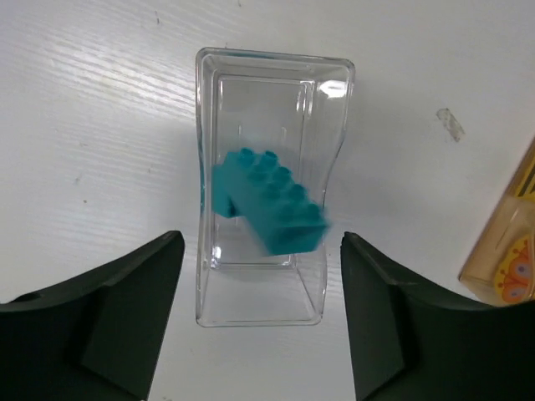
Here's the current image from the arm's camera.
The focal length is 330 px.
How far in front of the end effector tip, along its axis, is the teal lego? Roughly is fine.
3 centimetres
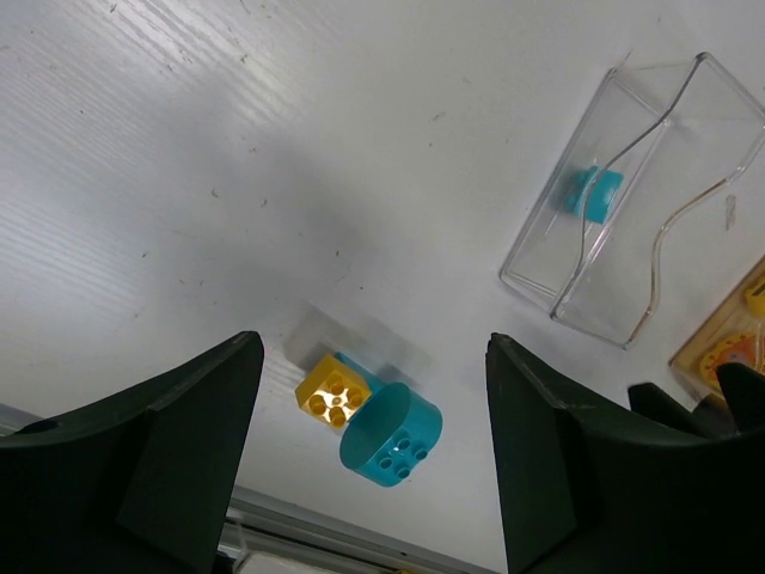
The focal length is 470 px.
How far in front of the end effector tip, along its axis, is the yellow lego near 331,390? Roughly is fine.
5 centimetres
